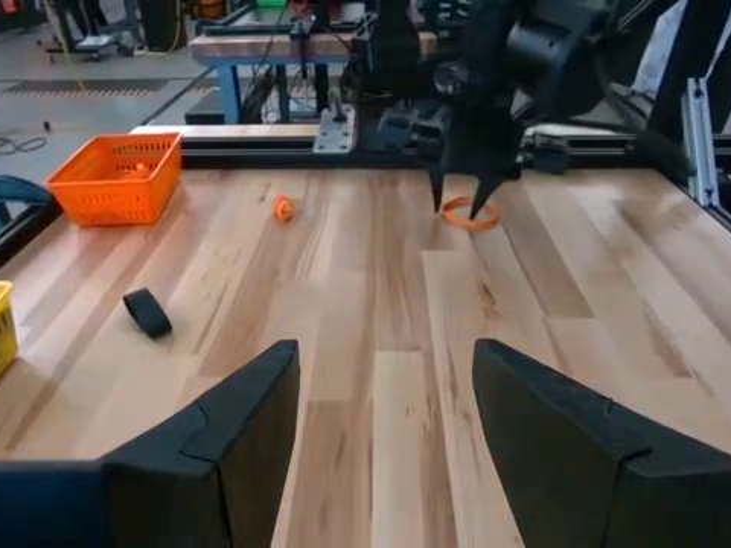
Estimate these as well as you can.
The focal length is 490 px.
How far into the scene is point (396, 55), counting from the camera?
56.7 centimetres
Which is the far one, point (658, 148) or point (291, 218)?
point (658, 148)
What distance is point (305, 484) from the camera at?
27.7 centimetres
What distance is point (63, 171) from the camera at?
52.2 centimetres
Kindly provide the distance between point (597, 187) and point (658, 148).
10.7 centimetres
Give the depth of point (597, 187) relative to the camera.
59.8 centimetres
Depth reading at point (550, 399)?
7.7 centimetres
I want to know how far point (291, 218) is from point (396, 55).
22.4 centimetres
